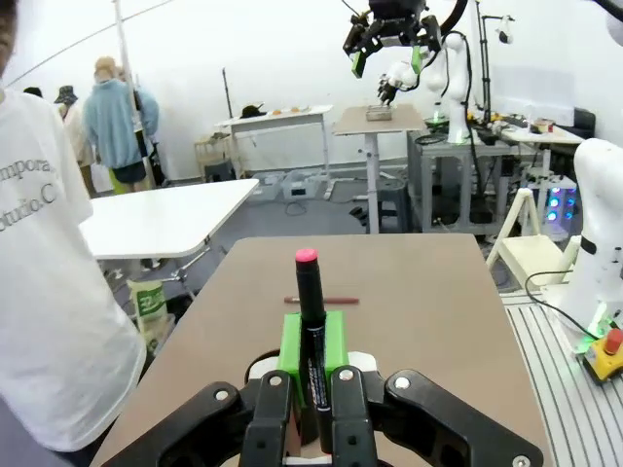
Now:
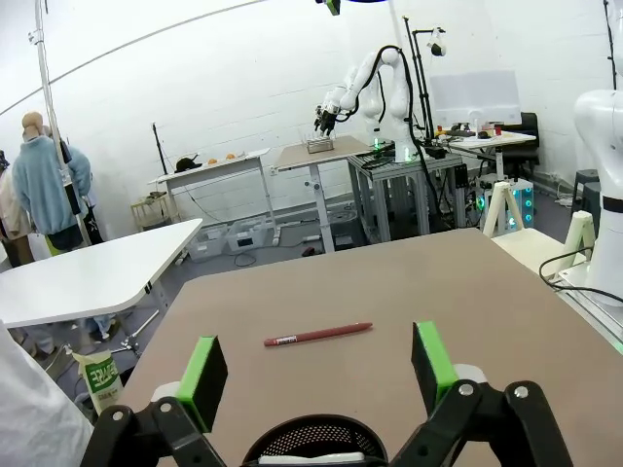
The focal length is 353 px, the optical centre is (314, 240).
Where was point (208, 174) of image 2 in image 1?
[272, 124]
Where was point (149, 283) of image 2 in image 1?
[208, 236]
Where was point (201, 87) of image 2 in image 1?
[273, 38]
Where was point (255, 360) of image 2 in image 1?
[275, 311]
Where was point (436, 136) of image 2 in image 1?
[492, 121]
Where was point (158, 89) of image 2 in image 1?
[229, 36]
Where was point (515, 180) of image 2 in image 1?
[560, 177]
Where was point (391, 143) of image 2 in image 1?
[448, 120]
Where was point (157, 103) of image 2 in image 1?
[228, 49]
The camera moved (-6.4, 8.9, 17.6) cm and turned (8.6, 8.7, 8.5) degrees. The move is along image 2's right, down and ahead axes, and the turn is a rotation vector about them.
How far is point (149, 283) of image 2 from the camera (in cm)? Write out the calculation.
In image 1: (208, 236)
Lens distortion: too large to triangulate
Depth by eye ≈ 73.1 cm
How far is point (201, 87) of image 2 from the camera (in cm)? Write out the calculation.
In image 1: (273, 38)
Lens distortion: too large to triangulate
Depth by eye ≈ 367.4 cm
